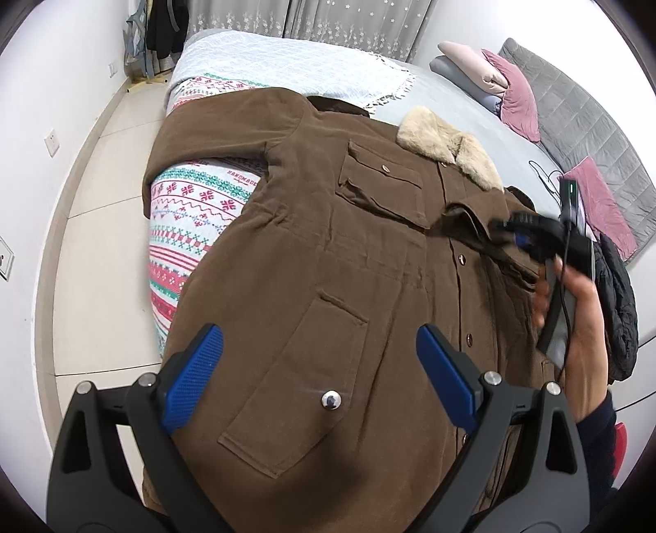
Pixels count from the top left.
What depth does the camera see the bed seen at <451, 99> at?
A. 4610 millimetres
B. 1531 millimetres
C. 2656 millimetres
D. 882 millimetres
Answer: D. 882 millimetres
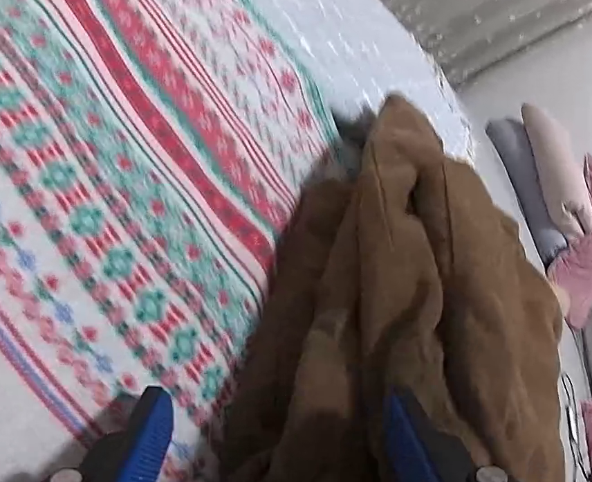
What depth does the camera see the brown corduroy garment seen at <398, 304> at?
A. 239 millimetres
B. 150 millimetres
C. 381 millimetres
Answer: B. 150 millimetres
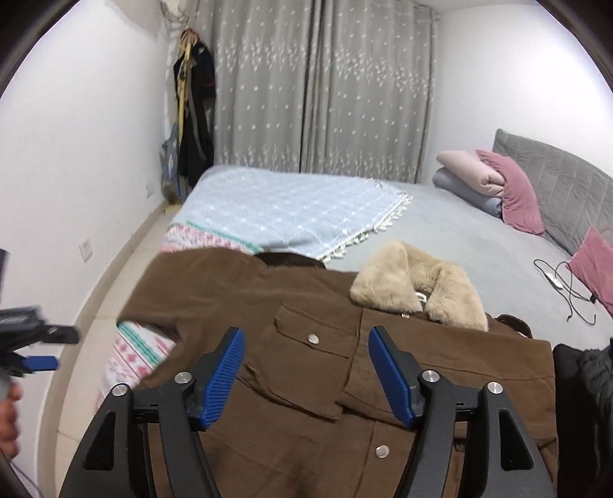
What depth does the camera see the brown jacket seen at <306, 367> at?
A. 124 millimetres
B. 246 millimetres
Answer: B. 246 millimetres
